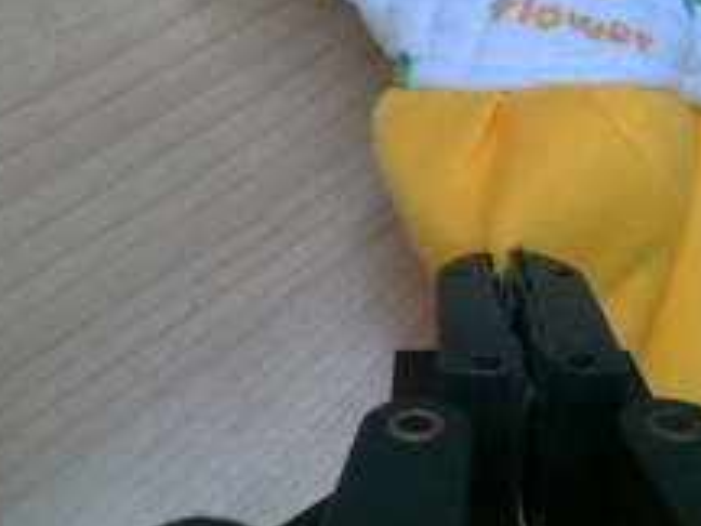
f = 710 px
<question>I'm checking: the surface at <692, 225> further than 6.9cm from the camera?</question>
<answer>yep</answer>
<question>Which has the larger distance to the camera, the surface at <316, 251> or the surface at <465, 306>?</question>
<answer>the surface at <316, 251></answer>
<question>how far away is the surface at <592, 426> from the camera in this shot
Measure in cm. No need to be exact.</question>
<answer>7cm</answer>
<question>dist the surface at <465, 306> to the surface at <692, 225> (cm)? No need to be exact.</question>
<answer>7cm</answer>
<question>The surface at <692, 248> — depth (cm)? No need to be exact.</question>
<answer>13cm</answer>
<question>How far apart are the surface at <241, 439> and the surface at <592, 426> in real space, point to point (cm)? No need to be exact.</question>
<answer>8cm</answer>
